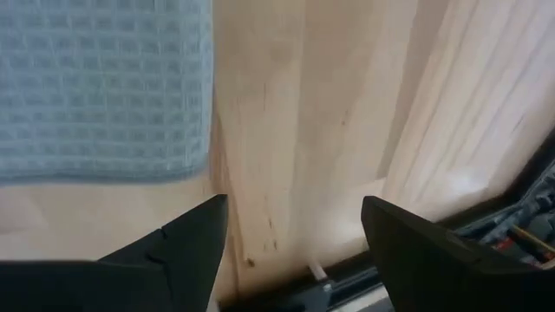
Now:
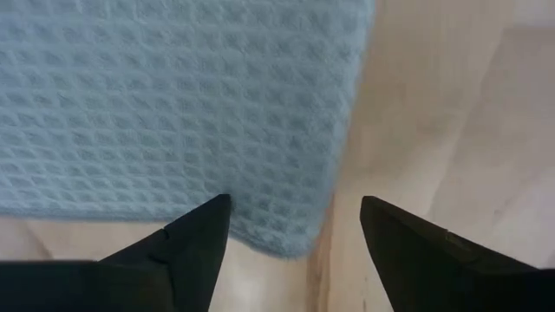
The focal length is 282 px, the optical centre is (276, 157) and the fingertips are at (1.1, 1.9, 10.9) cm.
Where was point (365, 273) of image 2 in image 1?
[265, 191]
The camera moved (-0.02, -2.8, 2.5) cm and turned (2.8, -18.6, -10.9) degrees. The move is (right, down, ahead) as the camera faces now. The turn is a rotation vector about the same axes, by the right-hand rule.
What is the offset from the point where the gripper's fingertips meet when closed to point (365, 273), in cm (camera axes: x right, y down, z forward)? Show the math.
Match in image 1: (265, 191)
Lens distortion: small
Without the rotation = (265, 191) rotated by (-2.8, 18.6, 10.9) degrees = (350, 213)
Parallax in y = 213 - 273 = -60 px
Pixels from centre = 213 - 157 = 56 px
Depth = (focal length * move down - pixels from centre * move ahead) / parallax = (282 * (-2.8) - 56 * 2.5) / (-60) = (-789.6 - 140) / (-60) = -929.6 / (-60) = 15.5 cm
Right of the camera = (x - centre x) * depth / focal length = (365 - 276) * 15.5 / 282 = 4.9 cm
Down from the camera = (y - centre y) * depth / focal length = (273 - 157) * 15.5 / 282 = 6.4 cm
From the fingertips = (right, down, depth) - fingertips = (4.9, 6.4, 15.5) - (1.1, 1.9, 10.9) = (3.8, 4.5, 4.6) cm
If I closed now, would that point be between the fingertips? no
